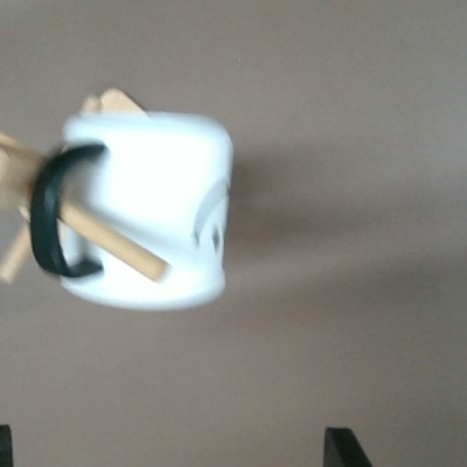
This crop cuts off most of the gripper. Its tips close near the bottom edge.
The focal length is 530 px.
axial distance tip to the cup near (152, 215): 0.090 metres
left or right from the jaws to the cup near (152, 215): left
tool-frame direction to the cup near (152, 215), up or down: up
